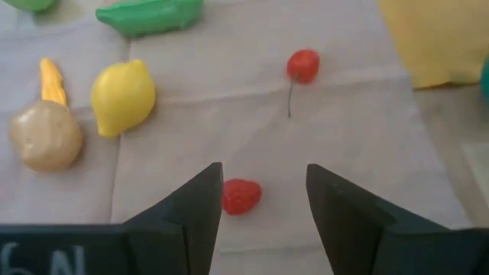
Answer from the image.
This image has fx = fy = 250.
Would you mind estimating how wide the red berry at (x=302, y=64) is? Use millimetres.
=> 24
Judging from the image, how far is the small red bumpy toy raspberry at (x=241, y=191) from the red berry at (x=302, y=64)? Use millimetres.
=> 104
